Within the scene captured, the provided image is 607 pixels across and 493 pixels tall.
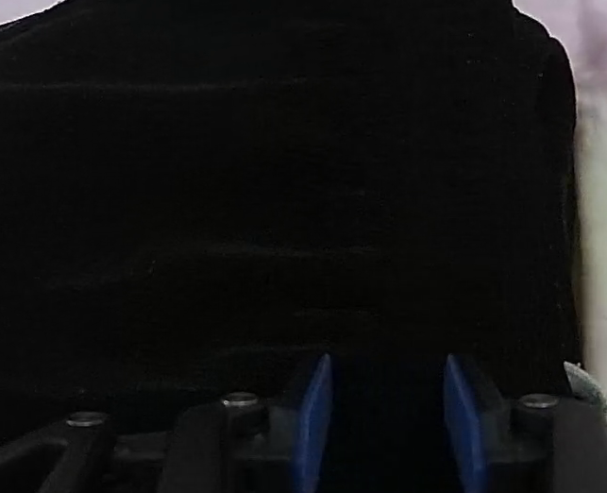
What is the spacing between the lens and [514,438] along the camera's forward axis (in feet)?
0.300

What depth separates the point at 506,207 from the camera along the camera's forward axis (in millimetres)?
168

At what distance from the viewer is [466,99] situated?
18.2 centimetres

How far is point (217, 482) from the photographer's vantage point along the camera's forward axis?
0.252ft

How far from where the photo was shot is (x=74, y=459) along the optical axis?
81mm

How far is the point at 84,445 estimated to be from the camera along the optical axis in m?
0.085

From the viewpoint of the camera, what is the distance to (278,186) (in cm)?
18.6
